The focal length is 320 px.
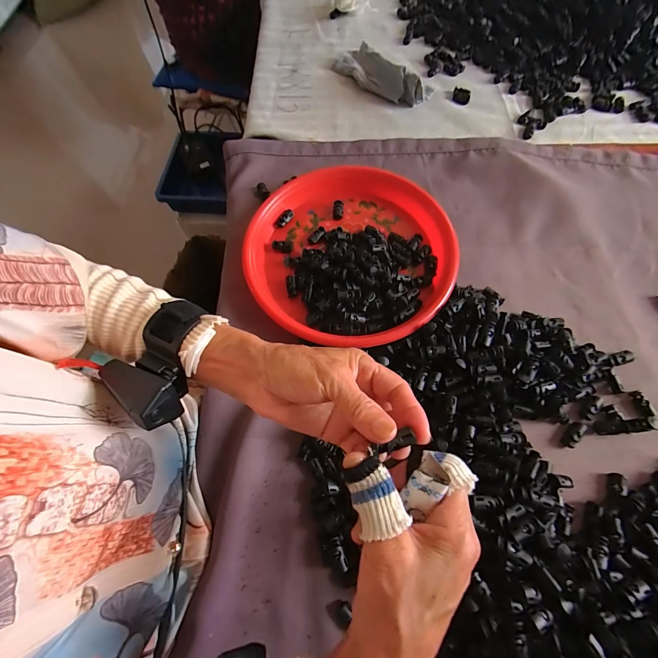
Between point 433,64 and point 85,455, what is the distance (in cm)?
73.2

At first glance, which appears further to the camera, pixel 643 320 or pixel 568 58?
pixel 568 58

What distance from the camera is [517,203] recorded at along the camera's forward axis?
0.435 metres

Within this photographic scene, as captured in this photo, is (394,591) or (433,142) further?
(433,142)

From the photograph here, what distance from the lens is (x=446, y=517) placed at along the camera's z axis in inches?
7.07

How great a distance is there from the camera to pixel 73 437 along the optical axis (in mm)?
202

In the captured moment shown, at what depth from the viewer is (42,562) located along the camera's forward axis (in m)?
0.175

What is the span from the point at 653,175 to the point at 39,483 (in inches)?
29.60

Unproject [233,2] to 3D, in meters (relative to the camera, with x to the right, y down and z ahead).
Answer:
(-0.230, -0.783, 0.769)

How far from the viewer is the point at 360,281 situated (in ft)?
1.223

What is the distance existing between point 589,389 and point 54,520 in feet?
1.515

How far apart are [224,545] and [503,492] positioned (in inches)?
10.09

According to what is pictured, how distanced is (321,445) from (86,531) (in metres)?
0.186

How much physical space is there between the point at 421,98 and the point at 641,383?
19.54 inches

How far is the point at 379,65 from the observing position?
52.8 centimetres

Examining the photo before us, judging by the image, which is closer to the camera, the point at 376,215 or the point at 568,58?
the point at 376,215

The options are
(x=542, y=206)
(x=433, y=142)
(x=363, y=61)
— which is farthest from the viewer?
(x=363, y=61)

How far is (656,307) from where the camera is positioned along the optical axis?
1.265ft

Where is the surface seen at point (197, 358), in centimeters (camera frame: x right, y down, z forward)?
(-10.0, 2.2, 24.3)

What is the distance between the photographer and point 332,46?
601 mm

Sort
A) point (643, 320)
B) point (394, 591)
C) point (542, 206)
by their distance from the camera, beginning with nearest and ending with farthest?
point (394, 591)
point (643, 320)
point (542, 206)

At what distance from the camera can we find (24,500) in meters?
0.168

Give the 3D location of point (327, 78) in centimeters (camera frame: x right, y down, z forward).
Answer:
(-0.2, -44.0, 56.3)
